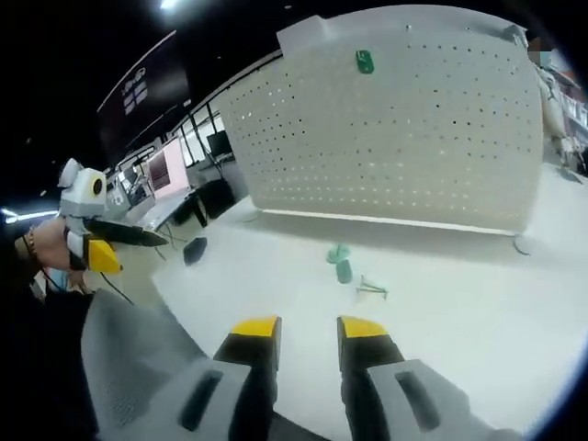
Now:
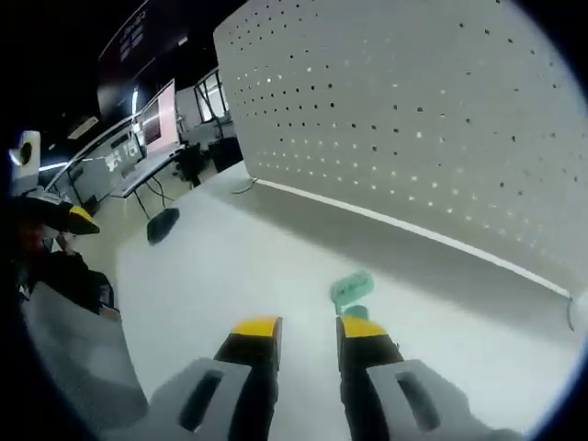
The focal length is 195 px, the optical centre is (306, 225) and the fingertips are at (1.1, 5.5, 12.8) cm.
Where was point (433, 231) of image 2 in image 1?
[407, 219]
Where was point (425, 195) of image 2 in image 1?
[397, 197]
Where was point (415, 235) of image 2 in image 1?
[395, 224]
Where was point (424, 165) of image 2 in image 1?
[394, 175]
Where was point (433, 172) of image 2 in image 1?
[400, 179]
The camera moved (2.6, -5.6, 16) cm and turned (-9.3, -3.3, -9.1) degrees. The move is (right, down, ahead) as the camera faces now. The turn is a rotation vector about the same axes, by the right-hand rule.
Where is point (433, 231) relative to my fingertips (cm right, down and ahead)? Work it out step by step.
In image 1: (407, 219)
Lens distortion: too large to triangulate
Depth ≈ 21.1 cm
Right of the camera ≈ 16.2 cm
Down from the camera ≈ 0.7 cm
Offset = (right, down, depth) - fingertips = (16.2, 0.7, 21.1) - (1.1, 5.5, 12.8) = (15.1, -4.8, 8.3) cm
If I closed now, would that point be between the fingertips? no
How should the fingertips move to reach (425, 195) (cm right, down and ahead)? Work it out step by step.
In image 1: (397, 197)
Lens distortion: too large to triangulate
Depth ≈ 19.4 cm
Right of the camera ≈ 13.9 cm
Down from the camera ≈ -3.5 cm
Offset = (right, down, depth) - fingertips = (13.9, -3.5, 19.4) - (1.1, 5.5, 12.8) = (12.8, -9.0, 6.6) cm
If I closed now, would that point be between the fingertips? no
